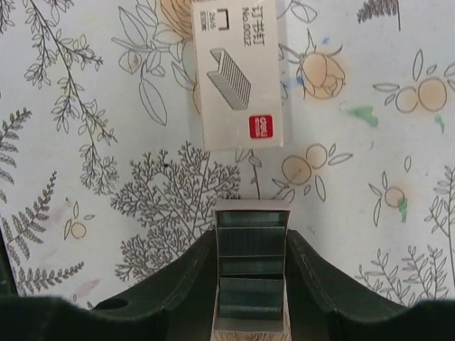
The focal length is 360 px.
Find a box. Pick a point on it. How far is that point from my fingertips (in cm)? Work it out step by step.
Where the fingertips would meet: pixel (251, 239), depth ≈ 14.9 cm
Box: pixel (233, 29), depth ≈ 12.6 cm
Forward = object depth - fingertip depth = 12.6 - 14.9 = -2.3 cm
Right of the fingertips ≈ -0.6 cm
Down from the fingertips ≈ -7.8 cm
Total distance = sqrt(forward^2 + right^2 + down^2) = sqrt((-2.3)^2 + (-0.6)^2 + (-7.8)^2) = 8.2 cm
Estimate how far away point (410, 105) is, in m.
0.140
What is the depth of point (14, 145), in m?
0.157
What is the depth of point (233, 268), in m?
0.140
